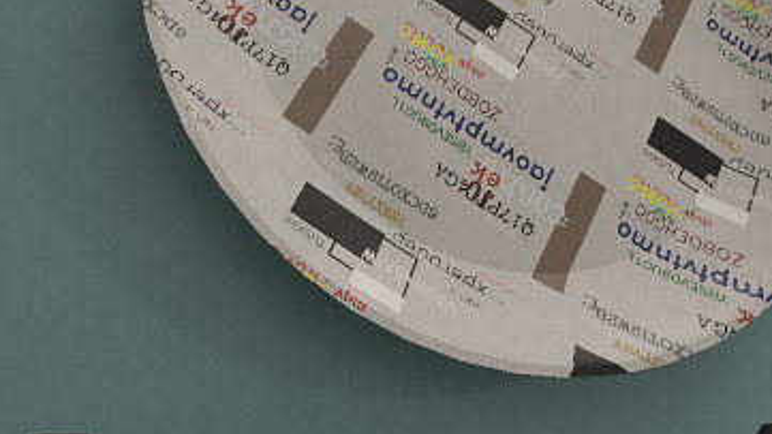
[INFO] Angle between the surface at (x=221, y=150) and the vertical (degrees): 56
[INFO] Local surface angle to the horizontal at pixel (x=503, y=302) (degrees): 24
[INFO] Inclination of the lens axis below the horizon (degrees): 67
